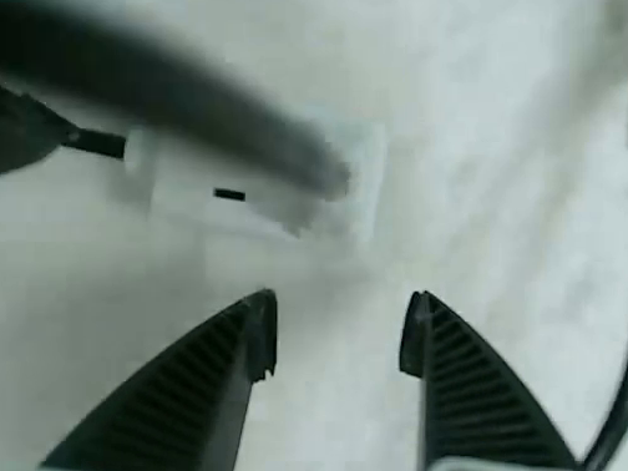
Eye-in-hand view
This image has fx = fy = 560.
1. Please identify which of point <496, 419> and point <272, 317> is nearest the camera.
The nearer one is point <496, 419>.
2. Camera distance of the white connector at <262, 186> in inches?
Its depth is about 5.3 inches.
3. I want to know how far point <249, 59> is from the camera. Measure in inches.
It's roughly 5.2 inches from the lens.
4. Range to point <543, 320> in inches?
Point <543, 320> sits about 5.5 inches away.
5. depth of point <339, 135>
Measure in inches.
It's 5.3 inches away.
